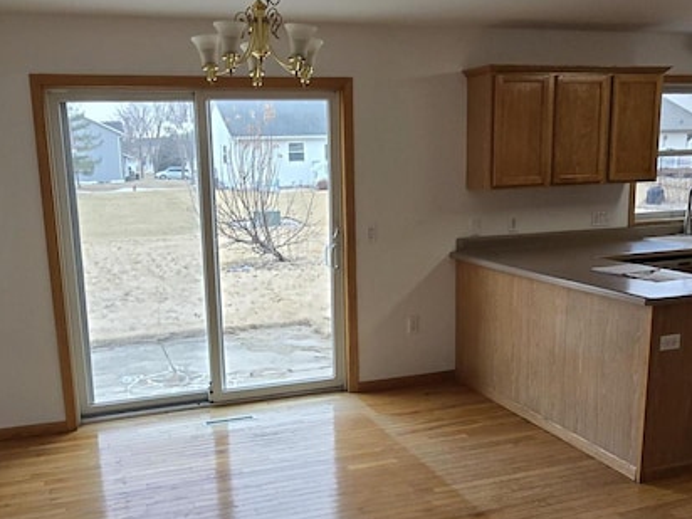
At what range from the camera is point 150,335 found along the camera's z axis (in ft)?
13.8

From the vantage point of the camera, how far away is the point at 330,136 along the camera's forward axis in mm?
4383

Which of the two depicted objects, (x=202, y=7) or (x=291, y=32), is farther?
(x=202, y=7)

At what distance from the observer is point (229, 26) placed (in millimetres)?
2595

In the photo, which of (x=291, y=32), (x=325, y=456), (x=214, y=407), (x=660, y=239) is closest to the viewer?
(x=291, y=32)

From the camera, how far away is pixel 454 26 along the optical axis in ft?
14.6

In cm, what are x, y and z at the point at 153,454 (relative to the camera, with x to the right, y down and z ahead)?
(-107, 108, 357)

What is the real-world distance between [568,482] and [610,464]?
314 mm

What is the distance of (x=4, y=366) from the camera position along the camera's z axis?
377 centimetres

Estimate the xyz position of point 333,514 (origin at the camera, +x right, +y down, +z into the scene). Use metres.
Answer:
(-0.06, 1.16, 2.94)

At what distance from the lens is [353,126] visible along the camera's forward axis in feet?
14.2

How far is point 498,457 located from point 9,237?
2993 mm

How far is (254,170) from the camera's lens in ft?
13.9

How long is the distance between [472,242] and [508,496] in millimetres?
2055

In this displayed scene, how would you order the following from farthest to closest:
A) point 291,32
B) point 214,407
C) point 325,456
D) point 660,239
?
point 660,239 > point 214,407 > point 325,456 > point 291,32

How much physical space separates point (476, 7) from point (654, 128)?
1.72 m

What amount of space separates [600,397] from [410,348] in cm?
150

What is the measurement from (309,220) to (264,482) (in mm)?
1827

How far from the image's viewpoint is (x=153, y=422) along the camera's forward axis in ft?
13.2

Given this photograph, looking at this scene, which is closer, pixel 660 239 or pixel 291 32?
pixel 291 32

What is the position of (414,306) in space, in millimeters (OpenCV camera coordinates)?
(473, 335, 4674)

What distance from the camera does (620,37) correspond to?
16.2 ft
